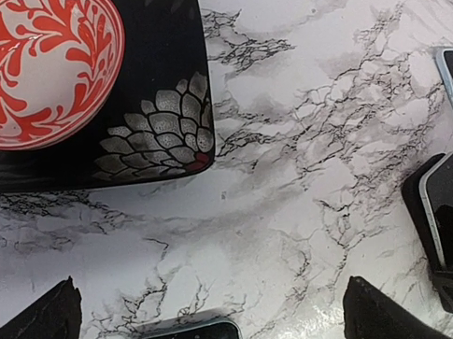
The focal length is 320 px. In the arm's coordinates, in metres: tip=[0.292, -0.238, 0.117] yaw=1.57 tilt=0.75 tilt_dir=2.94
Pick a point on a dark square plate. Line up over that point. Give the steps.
Dark square plate: pixel (151, 134)
Spot straight below the gripper: (181, 267)
Error right in the image: about -0.021 m
Error up in the image: about 0.087 m
Image right, in the arm's axes = (cos(yaw), sin(yaw)) = (cos(1.57), sin(1.57)) = (0.001, 1.000)
Image up, in the arm's axes = (-sin(yaw), cos(yaw)) = (-1.000, 0.001)
Move = error right * image right + error up * image up = -0.021 * (0.001, 1.000) + 0.087 * (-1.000, 0.001) = (-0.087, -0.021) m
Target = tip + move = (0.292, -0.238) + (-0.087, -0.021) = (0.205, -0.259) m
Distance to move = sqrt((-0.087)^2 + (-0.021)^2) = 0.089 m
Lined up already (within 0.02 m)? 0.089 >= 0.02, so no
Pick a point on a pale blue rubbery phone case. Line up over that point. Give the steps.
Pale blue rubbery phone case: pixel (448, 82)
Spot straight below the gripper: (181, 267)
Error right in the image: about 0.293 m
Error up in the image: about 0.163 m
Image right, in the arm's axes = (cos(yaw), sin(yaw)) = (cos(1.57), sin(1.57)) = (0.001, 1.000)
Image up, in the arm's axes = (-sin(yaw), cos(yaw)) = (-1.000, 0.001)
Move = error right * image right + error up * image up = 0.293 * (0.001, 1.000) + 0.163 * (-1.000, 0.001) = (-0.163, 0.293) m
Target = tip + move = (0.292, -0.238) + (-0.163, 0.293) = (0.129, 0.055) m
Distance to move = sqrt((-0.163)^2 + 0.293^2) = 0.335 m
Lined up already (within 0.02 m)? 0.335 >= 0.02, so no
